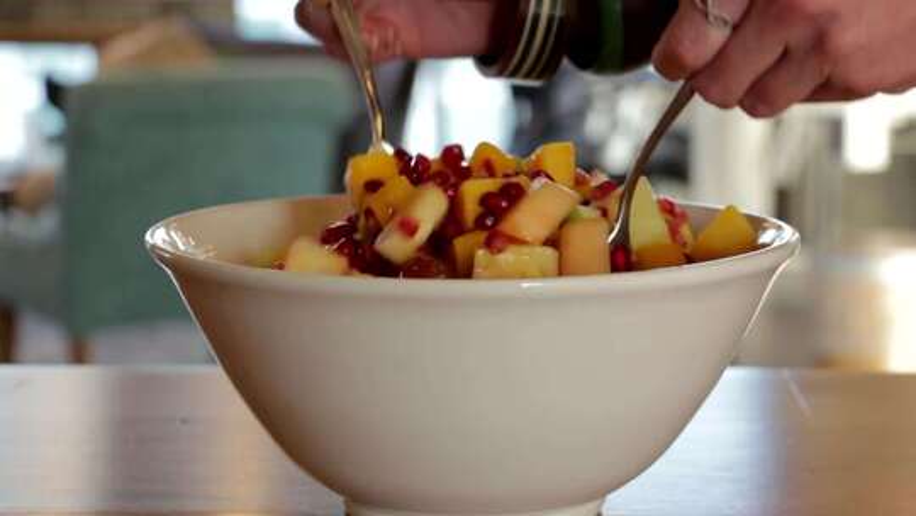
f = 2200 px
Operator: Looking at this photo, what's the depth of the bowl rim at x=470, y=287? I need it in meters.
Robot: Looks like 0.796 meters.
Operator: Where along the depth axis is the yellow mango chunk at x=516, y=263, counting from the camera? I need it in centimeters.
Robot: Around 84.6 centimeters.
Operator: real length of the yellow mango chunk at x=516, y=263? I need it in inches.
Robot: Looks like 1.3 inches.
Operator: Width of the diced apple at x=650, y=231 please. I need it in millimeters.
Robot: It measures about 16 millimeters.
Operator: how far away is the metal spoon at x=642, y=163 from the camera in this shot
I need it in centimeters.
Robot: The camera is 94.1 centimeters from the metal spoon at x=642, y=163.
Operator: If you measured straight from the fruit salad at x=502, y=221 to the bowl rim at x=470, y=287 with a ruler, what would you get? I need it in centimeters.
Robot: It's about 7.4 centimeters.
